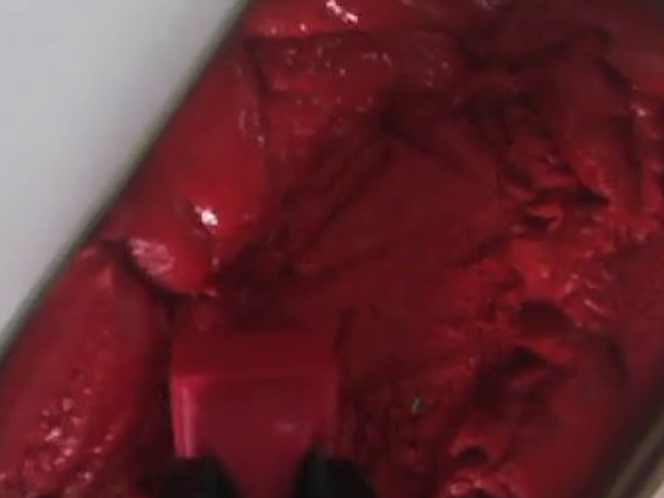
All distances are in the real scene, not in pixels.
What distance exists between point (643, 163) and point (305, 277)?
2.08 inches

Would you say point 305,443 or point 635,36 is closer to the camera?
point 305,443

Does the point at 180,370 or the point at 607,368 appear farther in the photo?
the point at 607,368

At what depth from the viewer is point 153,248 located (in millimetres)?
132

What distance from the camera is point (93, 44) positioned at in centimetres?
15.1

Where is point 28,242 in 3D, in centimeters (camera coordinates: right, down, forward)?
(-4.8, -0.1, 15.0)

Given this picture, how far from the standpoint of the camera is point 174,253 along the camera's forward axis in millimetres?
133

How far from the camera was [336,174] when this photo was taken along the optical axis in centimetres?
14.3

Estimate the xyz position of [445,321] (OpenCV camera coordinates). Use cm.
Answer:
(1.7, 1.1, 15.0)

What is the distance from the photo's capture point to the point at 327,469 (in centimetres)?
11.0

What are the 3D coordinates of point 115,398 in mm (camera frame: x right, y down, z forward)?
(-30, 21, 133)

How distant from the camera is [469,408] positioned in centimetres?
14.8

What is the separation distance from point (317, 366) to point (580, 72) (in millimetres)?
63

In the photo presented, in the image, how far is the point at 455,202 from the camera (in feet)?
0.49

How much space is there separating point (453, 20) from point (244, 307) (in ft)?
0.17

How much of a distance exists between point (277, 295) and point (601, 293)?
0.05 meters

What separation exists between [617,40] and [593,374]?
1.92 inches

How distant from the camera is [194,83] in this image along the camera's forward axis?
5.29 inches

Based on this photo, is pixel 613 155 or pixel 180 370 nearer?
pixel 180 370

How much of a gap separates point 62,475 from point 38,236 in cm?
3.9

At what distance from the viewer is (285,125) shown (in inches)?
5.42
